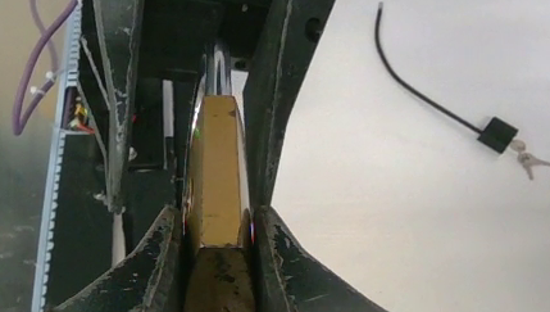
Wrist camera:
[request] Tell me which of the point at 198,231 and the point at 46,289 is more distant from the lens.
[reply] The point at 46,289
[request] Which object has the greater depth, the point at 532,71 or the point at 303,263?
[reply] The point at 532,71
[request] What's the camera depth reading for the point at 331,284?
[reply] ~91 millimetres
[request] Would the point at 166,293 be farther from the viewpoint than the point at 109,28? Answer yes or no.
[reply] No
